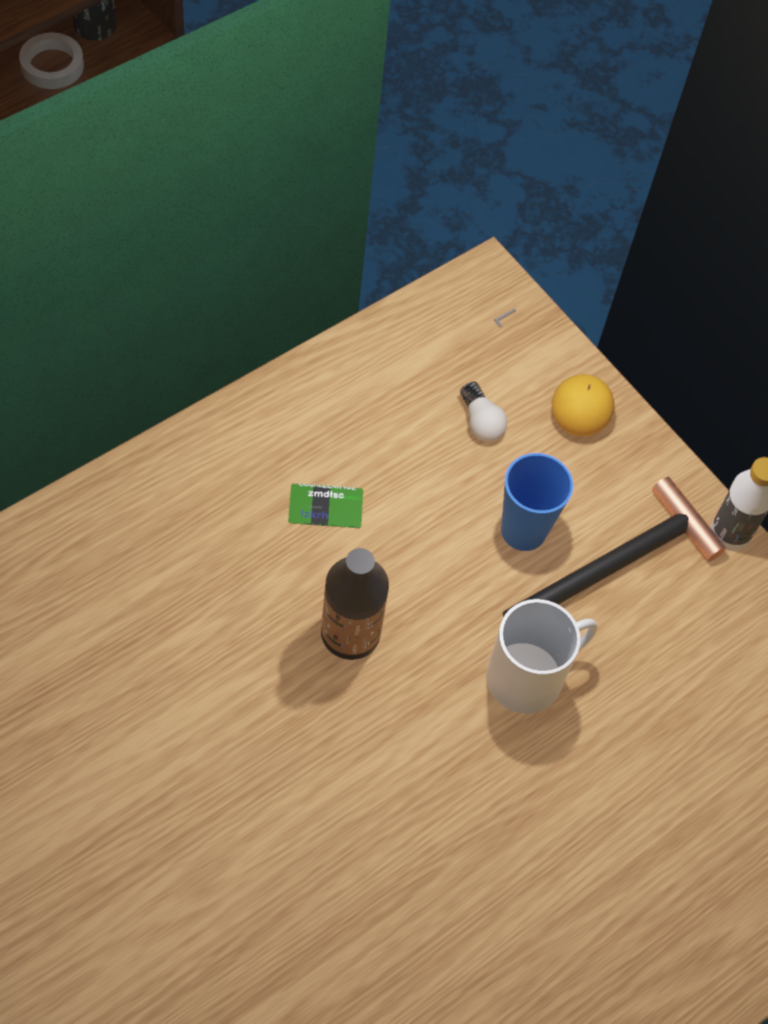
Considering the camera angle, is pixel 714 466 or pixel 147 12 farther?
pixel 147 12

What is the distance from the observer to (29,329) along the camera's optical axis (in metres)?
2.101

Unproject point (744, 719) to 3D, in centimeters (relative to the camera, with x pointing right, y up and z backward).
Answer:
(40.4, -23.2, -180.6)

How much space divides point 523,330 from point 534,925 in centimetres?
75.4

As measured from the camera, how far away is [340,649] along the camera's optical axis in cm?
178.5

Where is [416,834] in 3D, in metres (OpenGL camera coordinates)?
(0.035, -0.343, -1.714)

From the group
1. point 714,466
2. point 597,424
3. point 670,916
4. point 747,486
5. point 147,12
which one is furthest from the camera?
point 147,12

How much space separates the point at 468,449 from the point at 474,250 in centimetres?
30.3

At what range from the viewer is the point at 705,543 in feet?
6.180

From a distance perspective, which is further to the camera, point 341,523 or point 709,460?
point 709,460

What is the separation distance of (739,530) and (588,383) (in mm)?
249

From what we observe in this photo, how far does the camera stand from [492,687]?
1.786 meters

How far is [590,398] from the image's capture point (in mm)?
1916

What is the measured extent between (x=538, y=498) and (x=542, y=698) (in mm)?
252

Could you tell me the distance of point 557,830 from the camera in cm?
172.7

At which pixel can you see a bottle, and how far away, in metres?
[354,605], 1.692 metres

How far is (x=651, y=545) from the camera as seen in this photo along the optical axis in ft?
6.164

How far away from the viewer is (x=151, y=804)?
170.8 centimetres
